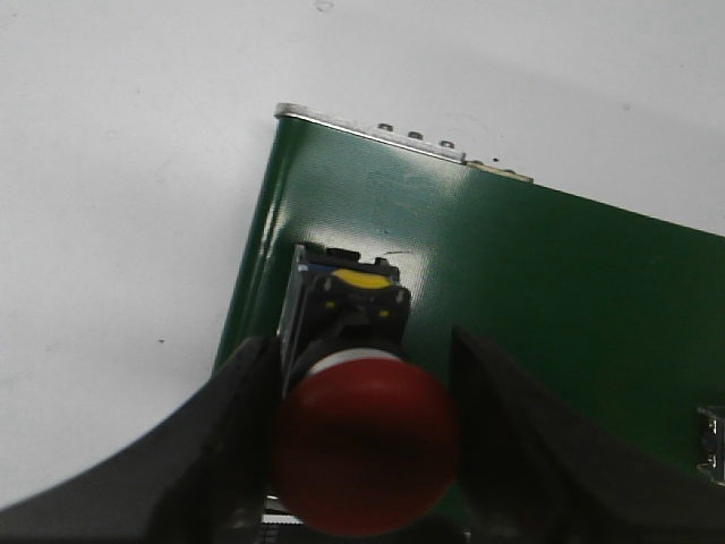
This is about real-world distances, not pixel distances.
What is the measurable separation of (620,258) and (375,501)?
0.185 meters

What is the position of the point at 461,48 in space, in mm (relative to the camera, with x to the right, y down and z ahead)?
(54, -109, 307)

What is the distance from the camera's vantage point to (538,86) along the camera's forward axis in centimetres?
31.4

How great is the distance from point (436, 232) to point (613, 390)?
0.106 metres

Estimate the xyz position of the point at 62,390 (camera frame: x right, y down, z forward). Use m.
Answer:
(-0.150, 0.072, 0.280)

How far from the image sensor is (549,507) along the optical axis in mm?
74

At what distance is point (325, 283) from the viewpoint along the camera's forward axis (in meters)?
0.137

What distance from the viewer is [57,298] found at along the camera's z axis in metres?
0.279

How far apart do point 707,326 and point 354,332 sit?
201 millimetres

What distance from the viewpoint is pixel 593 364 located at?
0.245 metres

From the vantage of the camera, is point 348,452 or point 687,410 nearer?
point 348,452

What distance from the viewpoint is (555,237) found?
9.52 inches

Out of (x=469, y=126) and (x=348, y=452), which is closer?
(x=348, y=452)

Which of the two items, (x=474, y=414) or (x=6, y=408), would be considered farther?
(x=6, y=408)

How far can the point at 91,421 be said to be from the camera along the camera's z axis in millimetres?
282

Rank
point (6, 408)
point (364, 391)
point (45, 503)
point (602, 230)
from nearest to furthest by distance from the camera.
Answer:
point (45, 503), point (364, 391), point (602, 230), point (6, 408)

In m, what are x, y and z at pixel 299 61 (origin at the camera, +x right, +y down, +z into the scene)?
(-0.034, -0.098, 0.295)

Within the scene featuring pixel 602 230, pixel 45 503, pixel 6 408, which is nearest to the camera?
pixel 45 503

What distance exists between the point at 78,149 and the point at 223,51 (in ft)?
0.288

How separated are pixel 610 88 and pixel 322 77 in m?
0.164

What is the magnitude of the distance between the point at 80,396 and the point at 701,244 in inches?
11.97

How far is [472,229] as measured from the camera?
0.237 m

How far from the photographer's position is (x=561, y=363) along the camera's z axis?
24.3 centimetres
